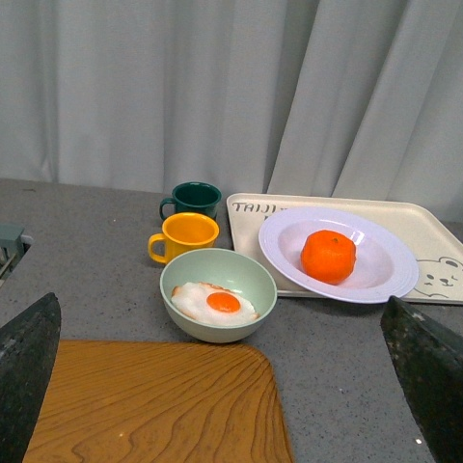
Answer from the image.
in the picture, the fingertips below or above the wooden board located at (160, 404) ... Above.
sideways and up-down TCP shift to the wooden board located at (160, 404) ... Left: 31mm, then down: 250mm.
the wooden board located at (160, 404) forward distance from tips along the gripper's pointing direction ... 155mm.
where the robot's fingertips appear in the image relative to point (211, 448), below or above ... Above.
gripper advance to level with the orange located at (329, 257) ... 347mm.
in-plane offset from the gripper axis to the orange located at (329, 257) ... Right: 184mm, then down: 209mm.
